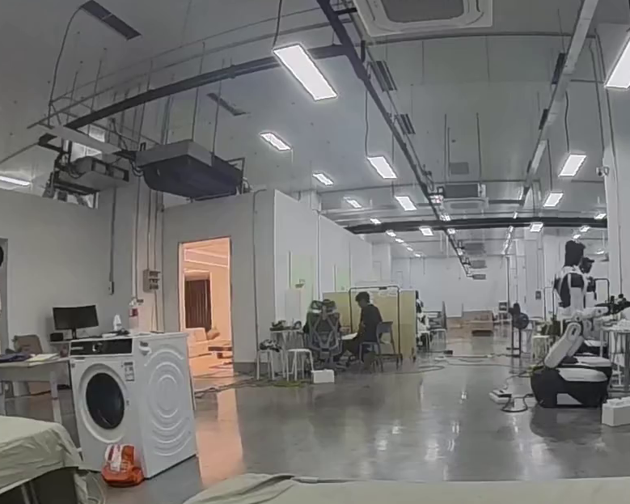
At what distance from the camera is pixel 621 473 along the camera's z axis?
1.832m

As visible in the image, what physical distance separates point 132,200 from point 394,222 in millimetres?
4705

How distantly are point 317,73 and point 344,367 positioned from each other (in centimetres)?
451.8

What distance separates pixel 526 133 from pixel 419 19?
19.305ft

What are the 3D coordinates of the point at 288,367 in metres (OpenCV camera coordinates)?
(-0.424, 1.672, 6.670)

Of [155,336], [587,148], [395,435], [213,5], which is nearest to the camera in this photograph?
[155,336]

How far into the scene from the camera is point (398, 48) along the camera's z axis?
701.2cm

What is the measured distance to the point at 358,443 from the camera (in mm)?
3133

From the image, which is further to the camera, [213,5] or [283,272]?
[283,272]

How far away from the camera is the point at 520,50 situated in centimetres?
638.8

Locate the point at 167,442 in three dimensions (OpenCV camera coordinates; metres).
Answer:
(-0.971, 1.117, 2.653)

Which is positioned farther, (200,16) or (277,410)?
(200,16)

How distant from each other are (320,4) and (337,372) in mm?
5163

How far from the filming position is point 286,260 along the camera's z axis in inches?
310.37

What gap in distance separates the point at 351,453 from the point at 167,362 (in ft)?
4.490

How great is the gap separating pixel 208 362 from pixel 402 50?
613.8cm

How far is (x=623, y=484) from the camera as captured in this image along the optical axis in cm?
79.9

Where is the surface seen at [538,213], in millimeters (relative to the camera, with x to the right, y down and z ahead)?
(3966, -841, 7703)

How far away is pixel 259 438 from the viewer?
11.396ft

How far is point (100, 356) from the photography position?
2582 mm

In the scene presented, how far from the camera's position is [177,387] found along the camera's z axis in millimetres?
2849

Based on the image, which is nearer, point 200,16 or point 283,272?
point 200,16

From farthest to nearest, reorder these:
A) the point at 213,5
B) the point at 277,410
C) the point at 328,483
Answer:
the point at 213,5
the point at 277,410
the point at 328,483
